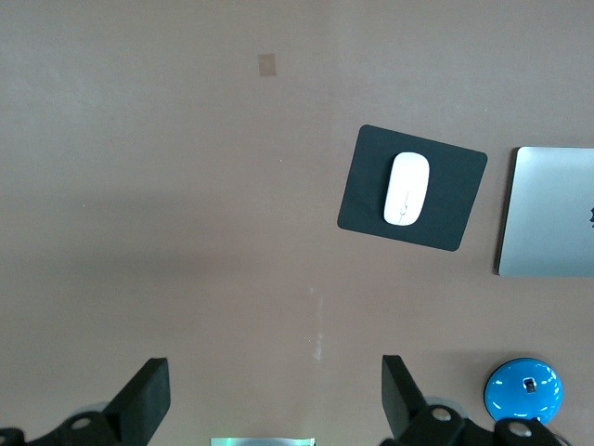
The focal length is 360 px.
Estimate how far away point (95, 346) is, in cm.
60.2
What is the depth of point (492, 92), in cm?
53.2
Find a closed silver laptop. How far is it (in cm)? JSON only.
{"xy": [548, 212], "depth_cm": 57.4}
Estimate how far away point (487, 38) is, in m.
0.513
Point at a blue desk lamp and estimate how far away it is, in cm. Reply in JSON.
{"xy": [524, 391], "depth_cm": 63.4}
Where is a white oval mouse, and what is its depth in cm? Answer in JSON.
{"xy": [407, 189], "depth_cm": 54.4}
